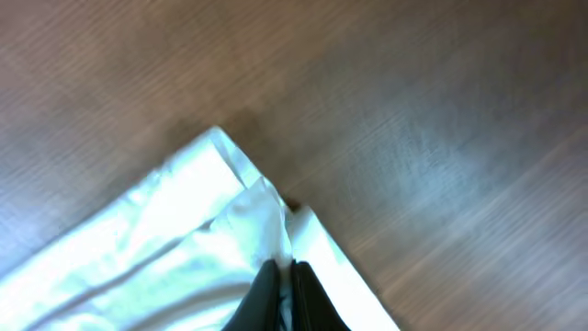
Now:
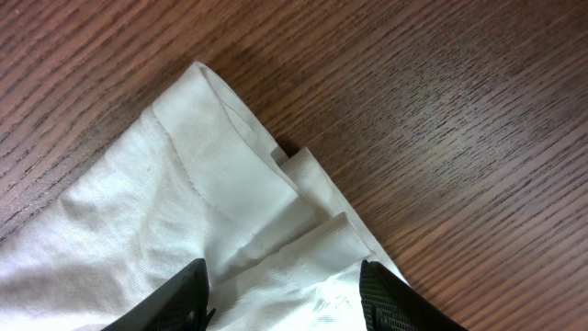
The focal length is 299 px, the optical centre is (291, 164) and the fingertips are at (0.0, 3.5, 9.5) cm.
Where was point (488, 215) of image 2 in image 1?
[452, 255]
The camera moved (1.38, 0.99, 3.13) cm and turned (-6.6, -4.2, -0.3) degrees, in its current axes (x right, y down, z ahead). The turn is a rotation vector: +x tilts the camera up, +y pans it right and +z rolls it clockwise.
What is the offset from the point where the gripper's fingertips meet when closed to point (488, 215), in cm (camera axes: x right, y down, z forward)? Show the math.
Match in image 1: (452, 255)
Lens distortion: small
With the camera's turn undone = (452, 255) rotated by (6.6, 4.2, 0.3) degrees = (476, 222)
Parallax in x = 476 - 488 = -12 px
Pixels from centre = 476 - 291 = 185 px
Depth = (focal length * move right - pixels from centre * move ahead) / parallax = (299 * 1.38 - 185 * 3.13) / (-12) = (412.62 - 579.05) / (-12) = -166.43 / (-12) = 13.9 cm
Right of the camera = (x - centre x) * depth / focal length = (488 - 291) * 13.9 / 299 = 9.2 cm
Down from the camera = (y - centre y) * depth / focal length = (215 - 164) * 13.9 / 299 = 2.4 cm
From the fingertips = (right, down, depth) - fingertips = (9.2, 2.4, 13.9) - (0.0, 3.5, 9.5) = (9.2, -1.1, 4.4) cm
If I closed now, would that point be between the fingertips? no
